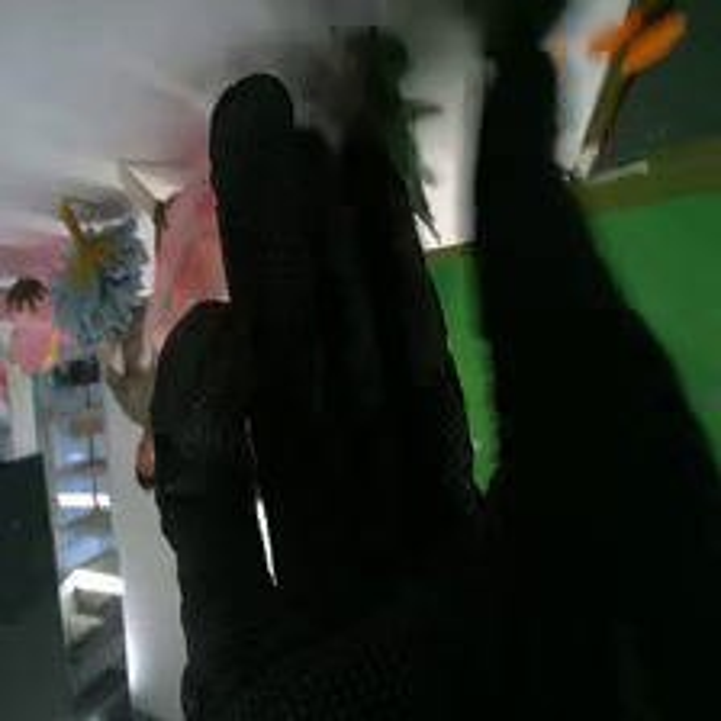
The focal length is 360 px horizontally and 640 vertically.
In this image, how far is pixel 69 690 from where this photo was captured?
0.67 m

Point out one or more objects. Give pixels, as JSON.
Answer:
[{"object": "pink flower", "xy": [191, 259]}, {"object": "blue-grey flower", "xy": [101, 281]}]

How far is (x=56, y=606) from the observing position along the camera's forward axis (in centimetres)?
65.6

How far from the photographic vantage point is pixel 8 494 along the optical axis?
2.014 ft
